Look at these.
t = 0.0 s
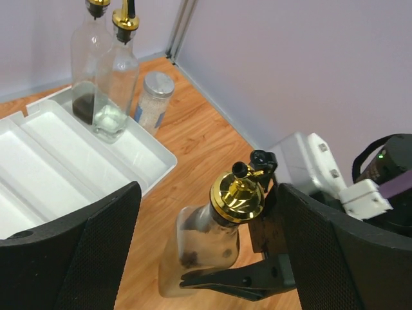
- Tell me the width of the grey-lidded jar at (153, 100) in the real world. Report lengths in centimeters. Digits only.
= 5.3
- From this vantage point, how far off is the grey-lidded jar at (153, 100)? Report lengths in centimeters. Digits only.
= 46.8
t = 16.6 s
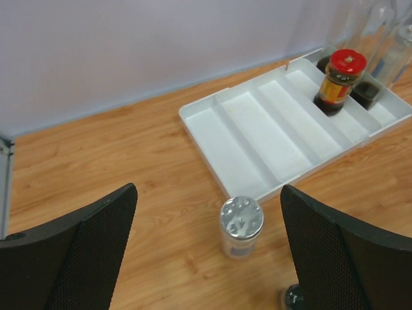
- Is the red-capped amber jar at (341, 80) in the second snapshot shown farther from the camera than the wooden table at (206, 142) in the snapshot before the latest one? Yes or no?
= no
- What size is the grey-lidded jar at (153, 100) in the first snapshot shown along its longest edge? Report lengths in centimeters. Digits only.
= 12.1
